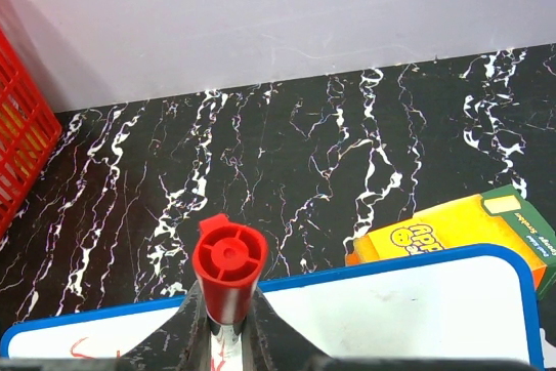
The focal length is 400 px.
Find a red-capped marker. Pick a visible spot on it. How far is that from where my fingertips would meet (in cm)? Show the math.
Where the fingertips would meet: at (227, 294), depth ≈ 14.9 cm
Red-capped marker: at (229, 257), depth ≈ 7.8 cm
Ahead = object depth - fingertip depth = 7.8 - 14.9 = -7.1 cm
Right of the fingertips ≈ 0.1 cm
Down from the fingertips ≈ -1.6 cm
Total distance = √(ahead² + right² + down²) = √((-7.1)² + 0.1² + (-1.6)²) = 7.3 cm
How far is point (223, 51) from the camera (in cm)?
52.6
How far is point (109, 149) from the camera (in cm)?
58.0
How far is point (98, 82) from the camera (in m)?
0.603
